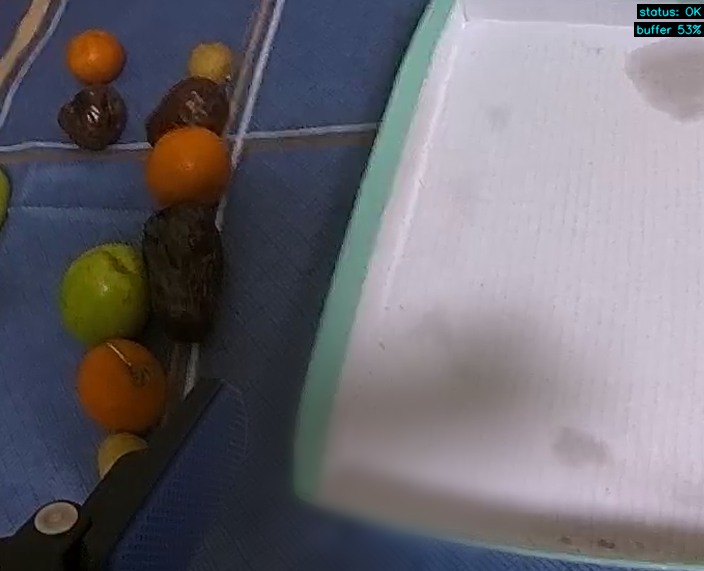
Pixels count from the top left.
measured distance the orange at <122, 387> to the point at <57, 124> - 20.0 centimetres.
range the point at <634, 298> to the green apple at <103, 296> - 19.3 centimetres.
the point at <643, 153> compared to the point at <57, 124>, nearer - The point at <643, 153>.
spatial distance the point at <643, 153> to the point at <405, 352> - 11.8 centimetres.
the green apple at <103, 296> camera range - 23.2 centimetres.
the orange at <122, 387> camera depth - 22.0 centimetres.
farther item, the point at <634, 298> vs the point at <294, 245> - The point at <294, 245>.
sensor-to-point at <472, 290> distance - 22.1 centimetres.
